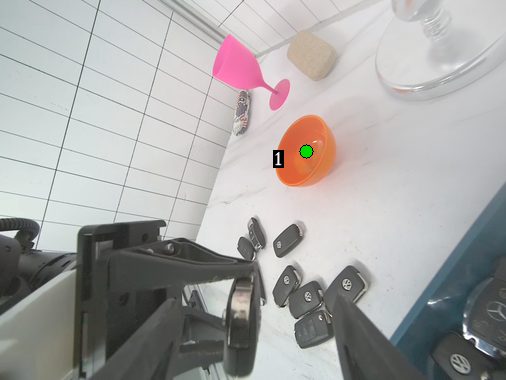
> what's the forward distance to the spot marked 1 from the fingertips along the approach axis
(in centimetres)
30.8 cm.
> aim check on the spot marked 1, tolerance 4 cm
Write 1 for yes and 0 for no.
0
